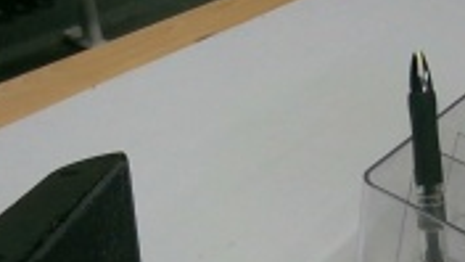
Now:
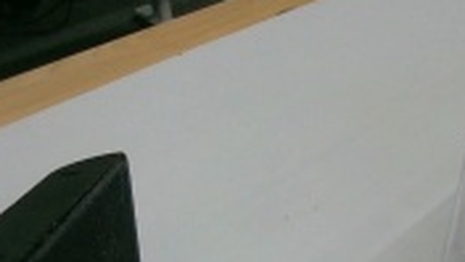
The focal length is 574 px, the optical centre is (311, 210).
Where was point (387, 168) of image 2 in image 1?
[304, 197]
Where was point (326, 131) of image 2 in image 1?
[243, 162]
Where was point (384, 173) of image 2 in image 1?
[301, 203]
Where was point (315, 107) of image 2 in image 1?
[233, 137]
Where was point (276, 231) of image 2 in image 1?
out of view
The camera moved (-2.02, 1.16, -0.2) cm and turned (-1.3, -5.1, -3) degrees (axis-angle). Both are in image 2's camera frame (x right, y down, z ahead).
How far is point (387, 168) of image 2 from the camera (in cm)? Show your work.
Match in image 1: (304, 197)
Lens distortion: small
With the camera's turn undone = (304, 197) rotated by (1.3, 5.1, 3) degrees = (356, 185)
Shift in x = 356 - 387 = -31 px
Pixels from centre = 356 - 311 = 45 px
Depth = (focal length * move right - pixels from centre * move ahead) / shift = (574 * (-2.02) - 45 * (-0.2)) / (-31) = (-1159.48 - (-9)) / (-31) = -1150.48 / (-31) = 37.1 cm
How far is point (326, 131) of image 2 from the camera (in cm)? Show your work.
Match in image 1: (243, 162)
Lens distortion: small
With the camera's turn undone = (243, 162) rotated by (1.3, 5.1, 3) degrees = (297, 147)
Shift in x = 297 - 326 = -29 px
Pixels from centre = 297 - 311 = -14 px
Depth = (focal length * move right - pixels from centre * move ahead) / shift = (574 * (-2.02) - (-14) * (-0.2)) / (-29) = (-1159.48 - 2.8) / (-29) = -1162.28 / (-29) = 40.1 cm
